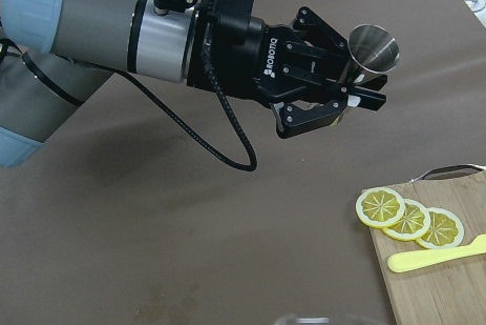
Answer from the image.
grip width for the metal cup at <373, 47> = 4.3 cm
depth to the metal cup at <373, 47> = 43.2 cm
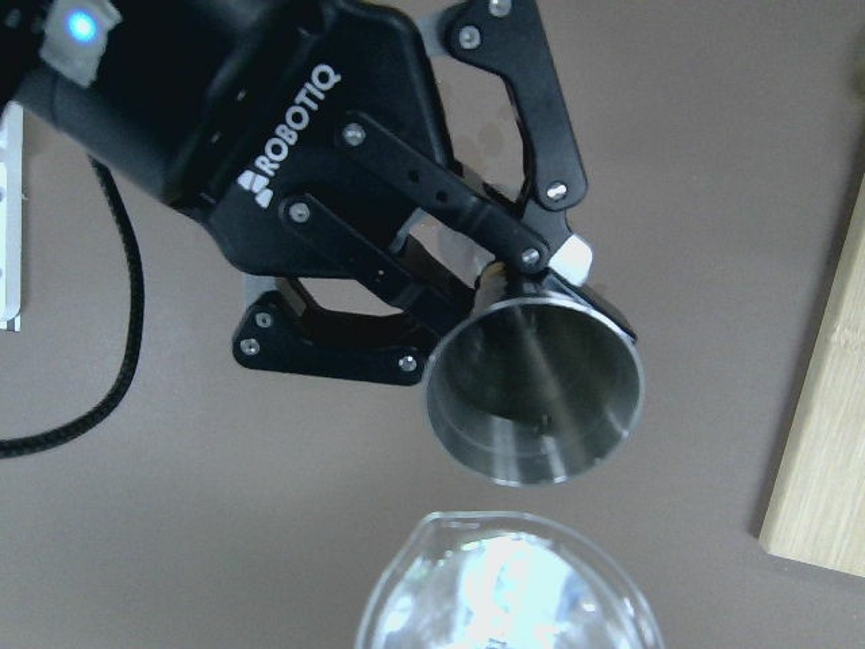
depth to the metal cup at <533, 386> = 17.4 cm
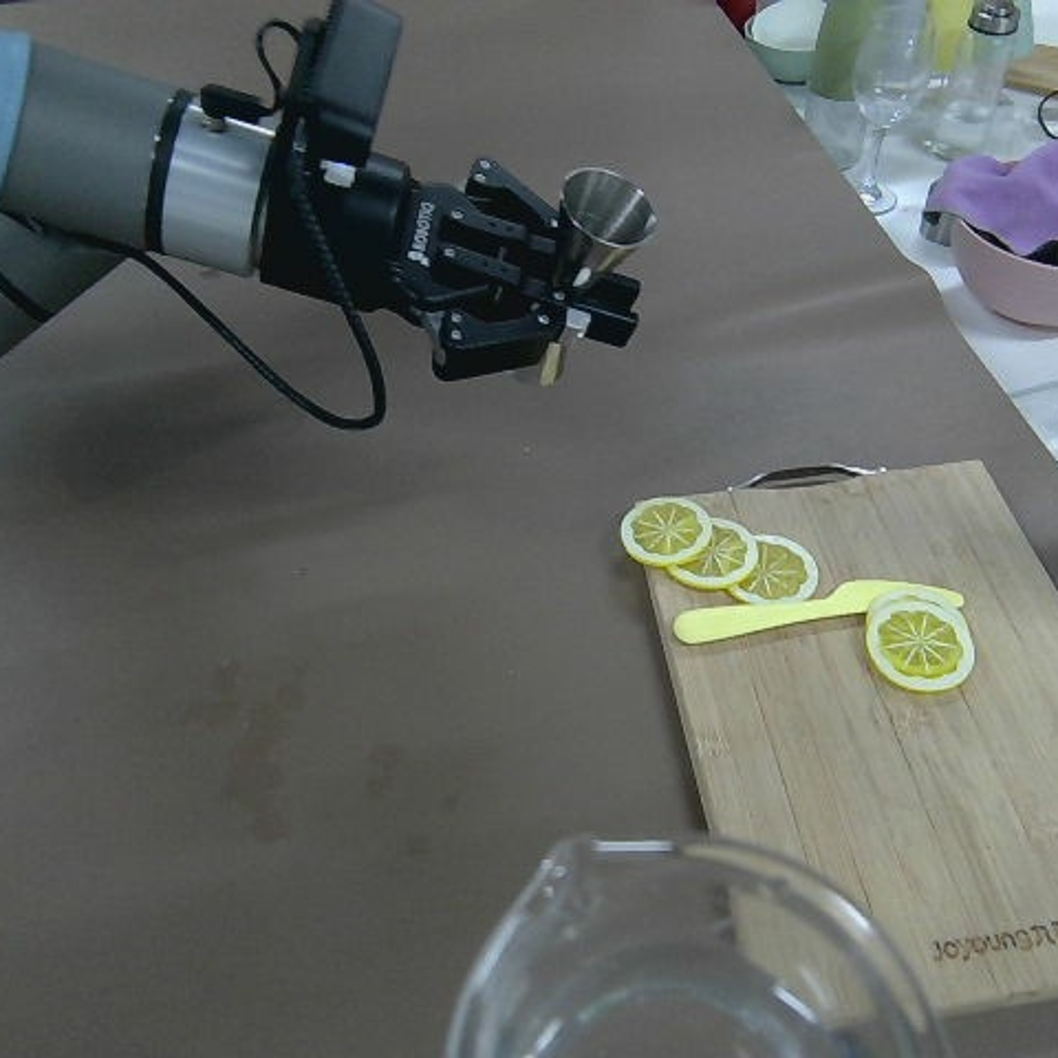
depth to the metal cup at <605, 210> = 50.0 cm
